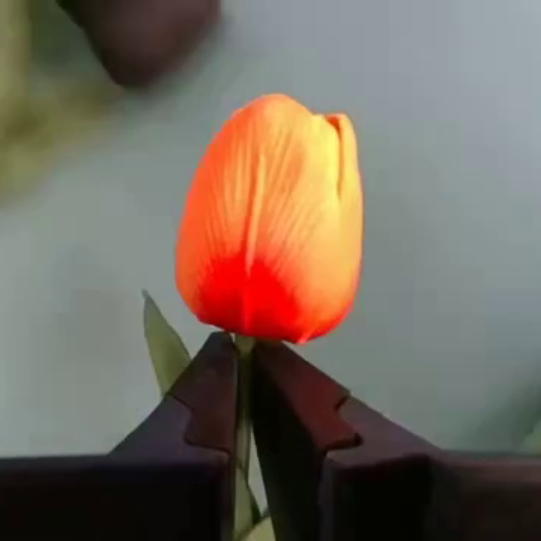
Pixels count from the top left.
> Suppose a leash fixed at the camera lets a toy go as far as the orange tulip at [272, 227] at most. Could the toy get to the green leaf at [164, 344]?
no
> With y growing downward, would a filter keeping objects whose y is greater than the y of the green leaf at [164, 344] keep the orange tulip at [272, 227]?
no
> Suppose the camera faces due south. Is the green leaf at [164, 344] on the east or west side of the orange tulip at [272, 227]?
east
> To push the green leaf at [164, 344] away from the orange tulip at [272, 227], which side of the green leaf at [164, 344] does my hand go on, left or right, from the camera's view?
right
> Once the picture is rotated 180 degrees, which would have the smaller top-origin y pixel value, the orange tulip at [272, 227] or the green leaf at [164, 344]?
the green leaf
